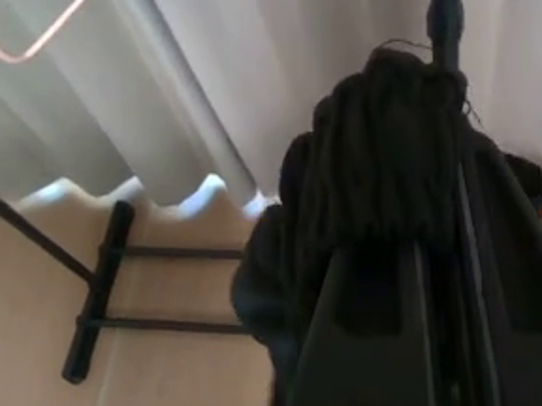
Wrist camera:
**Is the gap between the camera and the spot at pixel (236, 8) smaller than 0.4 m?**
no

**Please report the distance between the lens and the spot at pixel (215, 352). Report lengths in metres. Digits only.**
1.32

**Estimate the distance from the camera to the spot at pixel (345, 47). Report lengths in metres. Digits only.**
1.01

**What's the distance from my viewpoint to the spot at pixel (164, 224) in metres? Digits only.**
1.50

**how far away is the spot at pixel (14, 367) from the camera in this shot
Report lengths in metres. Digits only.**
1.41

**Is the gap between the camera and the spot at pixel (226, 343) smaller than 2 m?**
yes

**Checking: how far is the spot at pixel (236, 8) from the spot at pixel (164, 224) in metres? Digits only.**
0.67

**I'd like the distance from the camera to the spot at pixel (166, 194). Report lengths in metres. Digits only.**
1.46

